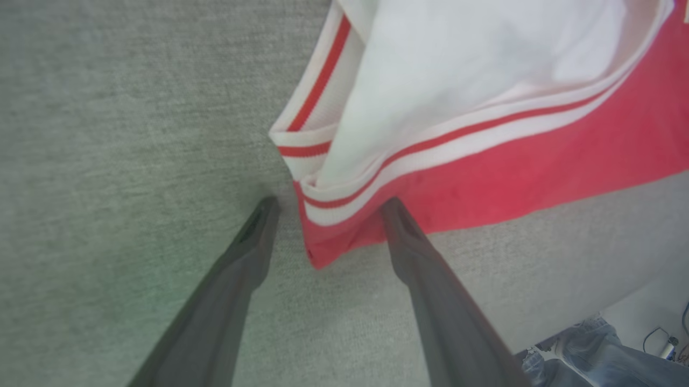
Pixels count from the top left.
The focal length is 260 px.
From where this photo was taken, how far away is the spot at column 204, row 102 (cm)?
8.1
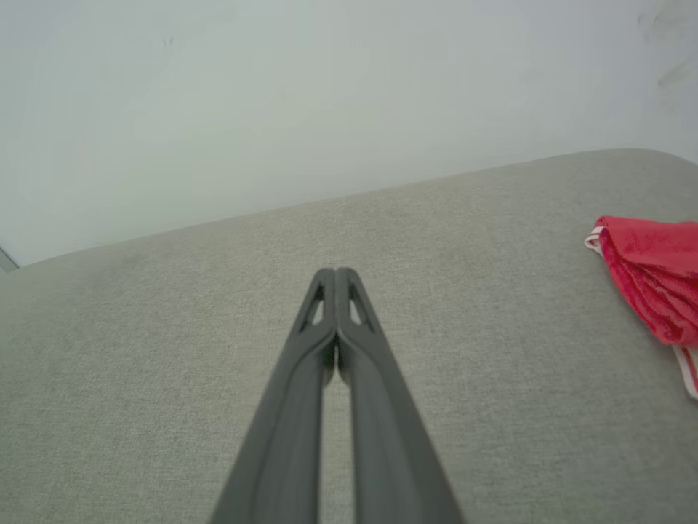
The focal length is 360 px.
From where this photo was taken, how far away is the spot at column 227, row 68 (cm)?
55.8
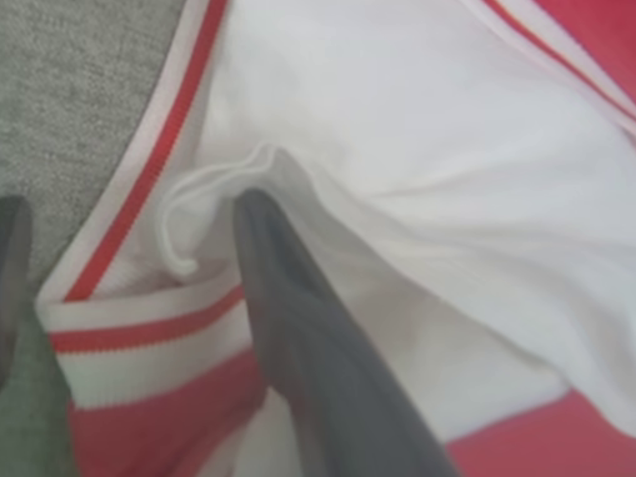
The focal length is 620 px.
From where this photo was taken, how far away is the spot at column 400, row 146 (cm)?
13.7
